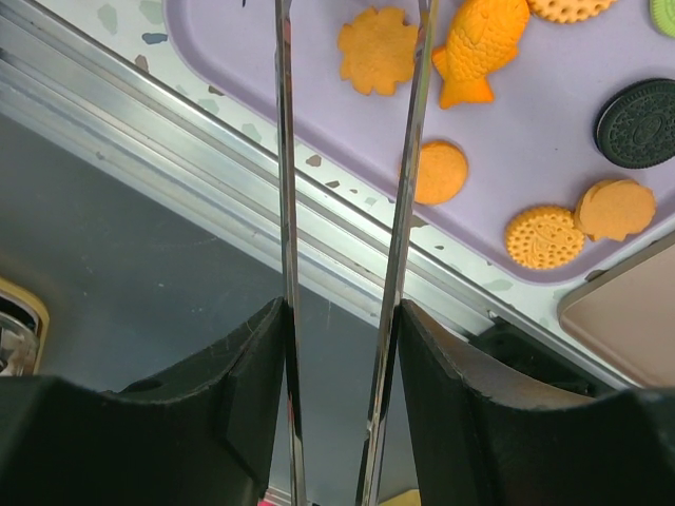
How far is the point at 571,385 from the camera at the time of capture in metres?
0.358

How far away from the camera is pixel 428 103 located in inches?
9.26

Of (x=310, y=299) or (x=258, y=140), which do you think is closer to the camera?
(x=258, y=140)

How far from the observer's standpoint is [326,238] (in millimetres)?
315

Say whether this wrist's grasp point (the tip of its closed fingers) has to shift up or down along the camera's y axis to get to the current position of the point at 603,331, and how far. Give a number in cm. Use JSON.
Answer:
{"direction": "down", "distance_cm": 4.0}

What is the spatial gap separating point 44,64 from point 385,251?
25.8 centimetres

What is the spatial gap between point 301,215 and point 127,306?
0.223 meters

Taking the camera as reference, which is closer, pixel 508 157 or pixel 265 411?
pixel 265 411

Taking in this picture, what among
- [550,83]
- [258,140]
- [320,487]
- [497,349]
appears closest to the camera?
[550,83]

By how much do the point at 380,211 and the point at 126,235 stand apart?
215 millimetres

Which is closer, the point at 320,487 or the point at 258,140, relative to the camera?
the point at 258,140

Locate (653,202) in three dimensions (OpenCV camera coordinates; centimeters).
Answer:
(17.7, -3.3, 23.6)

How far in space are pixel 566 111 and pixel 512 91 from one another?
0.033m

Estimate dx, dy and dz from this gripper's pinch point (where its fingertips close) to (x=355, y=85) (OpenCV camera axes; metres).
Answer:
(0.007, -0.112, 0.076)

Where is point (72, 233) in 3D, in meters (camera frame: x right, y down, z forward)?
(-0.236, -0.022, 0.354)

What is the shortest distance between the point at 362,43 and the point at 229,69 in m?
0.083

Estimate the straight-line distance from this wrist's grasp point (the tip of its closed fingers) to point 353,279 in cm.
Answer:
18.8

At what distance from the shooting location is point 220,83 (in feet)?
0.805

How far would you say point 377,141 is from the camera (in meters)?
0.257

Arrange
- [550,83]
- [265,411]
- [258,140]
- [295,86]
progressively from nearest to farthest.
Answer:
[265,411] → [550,83] → [295,86] → [258,140]

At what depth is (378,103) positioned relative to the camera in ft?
0.793

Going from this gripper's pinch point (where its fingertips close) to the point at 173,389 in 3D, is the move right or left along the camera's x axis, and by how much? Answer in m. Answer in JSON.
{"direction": "left", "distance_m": 0.028}

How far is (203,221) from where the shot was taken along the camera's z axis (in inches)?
12.68

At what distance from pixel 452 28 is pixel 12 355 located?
0.528 metres

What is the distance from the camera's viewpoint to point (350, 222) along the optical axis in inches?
11.93

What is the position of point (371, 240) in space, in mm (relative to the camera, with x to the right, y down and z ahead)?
(19, -14, 311)

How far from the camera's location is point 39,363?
48.9 centimetres
